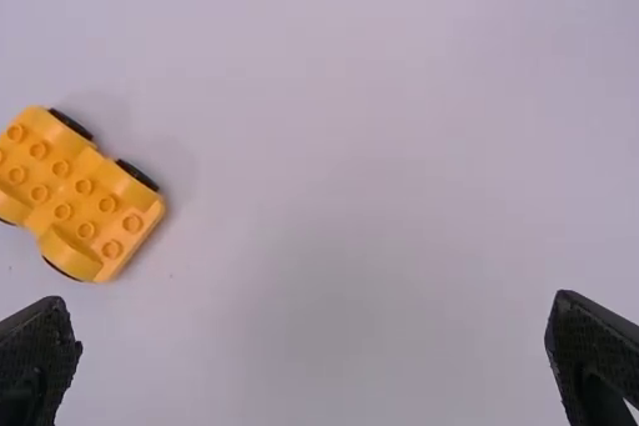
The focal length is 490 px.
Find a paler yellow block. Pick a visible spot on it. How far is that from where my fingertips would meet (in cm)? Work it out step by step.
Where the fingertips would meet: at (310, 322), depth ≈ 9.5 cm
Paler yellow block: at (44, 180), depth ≈ 25.2 cm
Ahead = object depth − fingertip depth = 25.2 − 9.5 = 15.7 cm
Right of the fingertips ≈ -13.7 cm
Down from the fingertips ≈ -1.6 cm
Total distance = √(ahead² + right² + down²) = √(15.7² + (-13.7)² + (-1.6)²) = 20.9 cm
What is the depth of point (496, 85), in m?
0.289
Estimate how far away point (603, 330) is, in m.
0.077
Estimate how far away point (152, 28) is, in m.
0.293
